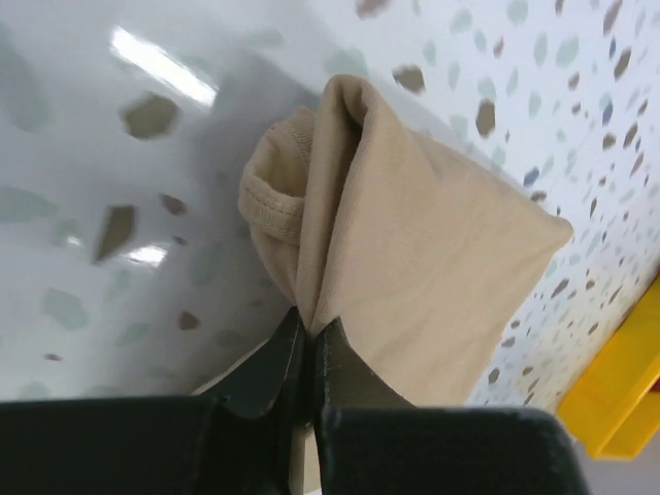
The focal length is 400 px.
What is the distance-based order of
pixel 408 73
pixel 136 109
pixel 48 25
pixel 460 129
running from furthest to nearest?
pixel 460 129 > pixel 408 73 > pixel 136 109 > pixel 48 25

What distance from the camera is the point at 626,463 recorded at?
24.86 inches

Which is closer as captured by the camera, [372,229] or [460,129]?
[372,229]

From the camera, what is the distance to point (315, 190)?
12.9cm

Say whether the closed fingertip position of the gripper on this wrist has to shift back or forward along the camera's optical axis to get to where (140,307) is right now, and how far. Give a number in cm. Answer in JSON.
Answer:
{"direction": "forward", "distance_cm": 1.9}

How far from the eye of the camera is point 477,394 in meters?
0.370

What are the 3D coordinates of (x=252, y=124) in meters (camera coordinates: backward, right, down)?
(-0.159, -0.033, -0.050)

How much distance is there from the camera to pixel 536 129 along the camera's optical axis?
25.2 cm

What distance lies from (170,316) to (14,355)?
56mm

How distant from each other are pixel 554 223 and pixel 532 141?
0.228ft

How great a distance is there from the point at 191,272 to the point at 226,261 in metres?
0.016

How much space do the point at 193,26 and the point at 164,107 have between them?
0.029 m

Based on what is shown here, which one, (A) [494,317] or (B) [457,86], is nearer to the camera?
(B) [457,86]

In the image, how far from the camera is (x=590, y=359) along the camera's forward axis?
0.503 meters

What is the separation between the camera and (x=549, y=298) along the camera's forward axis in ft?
1.196

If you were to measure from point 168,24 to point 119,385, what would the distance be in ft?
0.485

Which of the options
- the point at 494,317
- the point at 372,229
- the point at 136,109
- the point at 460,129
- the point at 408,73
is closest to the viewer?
the point at 136,109

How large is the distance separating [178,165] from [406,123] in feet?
0.358

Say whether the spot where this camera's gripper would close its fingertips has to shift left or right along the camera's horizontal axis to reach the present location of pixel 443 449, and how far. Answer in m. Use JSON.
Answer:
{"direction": "right", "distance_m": 0.016}

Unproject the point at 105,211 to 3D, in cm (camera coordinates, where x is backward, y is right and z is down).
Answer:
(-14.5, -8.4, -1.4)

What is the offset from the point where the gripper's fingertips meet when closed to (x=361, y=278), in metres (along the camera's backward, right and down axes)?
(-0.019, 0.018, -0.013)

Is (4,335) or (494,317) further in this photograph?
(494,317)

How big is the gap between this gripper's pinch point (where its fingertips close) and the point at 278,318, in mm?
65

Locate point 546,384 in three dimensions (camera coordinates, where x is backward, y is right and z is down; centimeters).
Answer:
(-45.5, 23.9, 15.2)

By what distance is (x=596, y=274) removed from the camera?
0.398 m

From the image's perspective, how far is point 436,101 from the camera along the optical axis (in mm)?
201

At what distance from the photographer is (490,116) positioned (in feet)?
0.739
